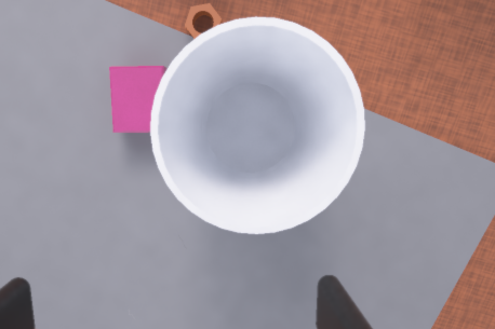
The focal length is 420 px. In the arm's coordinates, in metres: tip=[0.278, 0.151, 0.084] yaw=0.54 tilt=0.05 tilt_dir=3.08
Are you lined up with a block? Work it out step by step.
Block: at (134, 96)
Going straight down, the gripper lands at: (209, 208)
Gap right in the picture ≈ -0.041 m
Gap up in the picture ≈ 0.071 m
Picture right, in the arm's axes = (cos(yaw), sin(yaw)) = (cos(0.54), sin(0.54)) = (0.858, 0.514)
Picture up, in the arm's axes = (-sin(yaw), cos(yaw)) = (-0.514, 0.858)
Move = gap right · picture right + gap up · picture up = -0.041 · (0.858, 0.514) + 0.071 · (-0.514, 0.858) = (-0.072, 0.040) m
Goal = tip + move = (0.278, 0.151) + (-0.072, 0.040) = (0.206, 0.191) m
Length of the move = √((-0.072)² + 0.040²) = 0.082 m
Lined up (within 0.02 m)? 0.082 ≥ 0.02, so no
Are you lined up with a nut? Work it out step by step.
Nut: at (199, 12)
Going straight down, the gripper lands at: (209, 208)
Gap right in the picture ≈ -0.003 m
Gap up in the picture ≈ 0.120 m
Picture right, in the arm's axes = (cos(yaw), sin(yaw)) = (cos(0.54), sin(0.54)) = (0.858, 0.514)
Picture up, in the arm's axes = (-sin(yaw), cos(yaw)) = (-0.514, 0.858)
Move = gap right · picture right + gap up · picture up = -0.003 · (0.858, 0.514) + 0.120 · (-0.514, 0.858) = (-0.064, 0.101) m
Goal = tip + move = (0.278, 0.151) + (-0.064, 0.101) = (0.214, 0.252) m
Length of the move = √((-0.064)² + 0.101²) = 0.120 m
Lined up (within 0.02 m)? 0.120 ≥ 0.02, so no
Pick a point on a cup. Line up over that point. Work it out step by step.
Cup: at (257, 125)
Going straight down, the gripper lands at: (209, 208)
Gap right in the picture ≈ 0.032 m
Gap up in the picture ≈ 0.053 m
Picture right, in the arm's axes = (cos(yaw), sin(yaw)) = (cos(0.54), sin(0.54)) = (0.858, 0.514)
Picture up, in the arm's axes = (-sin(yaw), cos(yaw)) = (-0.514, 0.858)
Move = gap right · picture right + gap up · picture up = 0.032 · (0.858, 0.514) + 0.053 · (-0.514, 0.858) = (0.000, 0.062) m
Goal = tip + move = (0.278, 0.151) + (0.000, 0.062) = (0.278, 0.213) m
Length of the move = √(0.000² + 0.062²) = 0.062 m
Lined up to begin with (within 0.02 m)? 0.062 ≥ 0.02, so no
